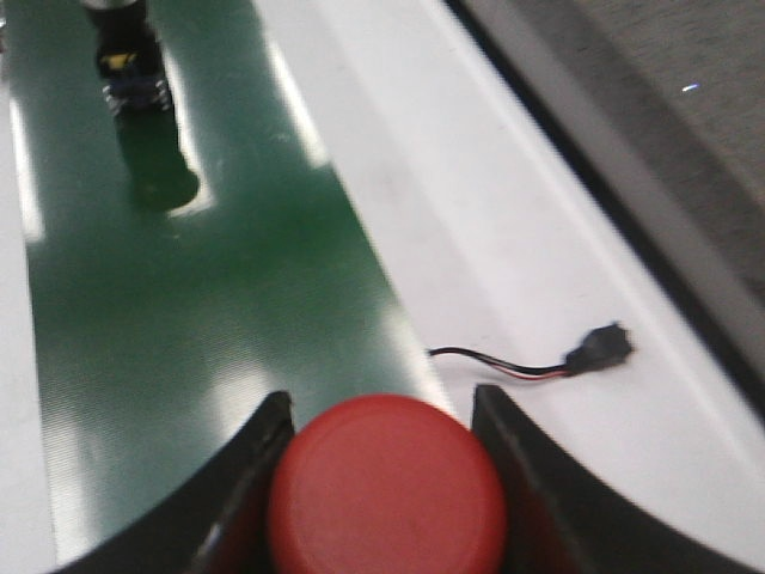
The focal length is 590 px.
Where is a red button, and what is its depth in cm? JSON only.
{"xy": [386, 487], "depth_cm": 8.4}
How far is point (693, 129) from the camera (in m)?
0.302
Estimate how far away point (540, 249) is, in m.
0.369
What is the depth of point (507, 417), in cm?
9.7
